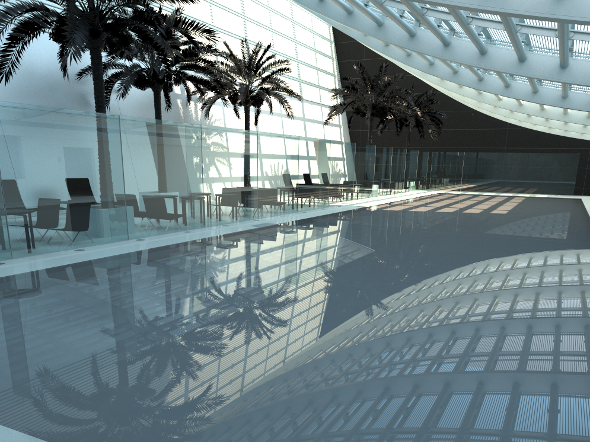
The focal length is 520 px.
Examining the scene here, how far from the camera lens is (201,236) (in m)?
12.9

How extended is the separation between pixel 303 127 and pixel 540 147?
52.1ft

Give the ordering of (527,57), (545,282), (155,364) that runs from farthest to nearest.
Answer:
(527,57) → (545,282) → (155,364)

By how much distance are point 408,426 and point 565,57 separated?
1092 cm

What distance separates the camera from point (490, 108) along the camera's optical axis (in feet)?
101

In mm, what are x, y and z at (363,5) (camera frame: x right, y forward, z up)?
(1656, 13543, 5090)

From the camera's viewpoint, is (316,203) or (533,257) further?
(316,203)

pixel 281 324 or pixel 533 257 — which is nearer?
pixel 281 324

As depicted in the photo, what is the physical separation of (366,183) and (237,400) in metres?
22.5

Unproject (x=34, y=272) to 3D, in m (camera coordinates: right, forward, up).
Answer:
(-4.24, 8.42, -0.83)

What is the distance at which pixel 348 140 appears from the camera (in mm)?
41661

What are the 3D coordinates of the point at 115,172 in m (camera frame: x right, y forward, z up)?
(-3.83, 11.43, 1.00)

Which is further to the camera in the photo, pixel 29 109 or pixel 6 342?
pixel 29 109

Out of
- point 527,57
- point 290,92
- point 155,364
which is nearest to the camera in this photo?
point 155,364

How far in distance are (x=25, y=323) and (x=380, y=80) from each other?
25.5 meters

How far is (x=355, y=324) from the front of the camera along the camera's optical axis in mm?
5861

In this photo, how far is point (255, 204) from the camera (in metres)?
16.6

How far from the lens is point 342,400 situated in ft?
12.7

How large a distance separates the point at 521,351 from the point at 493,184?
109 ft

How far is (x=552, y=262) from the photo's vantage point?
1015 centimetres

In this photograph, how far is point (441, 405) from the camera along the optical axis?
3.80 m

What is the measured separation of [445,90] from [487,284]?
26013 millimetres

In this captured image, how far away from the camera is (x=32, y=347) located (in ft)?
16.2
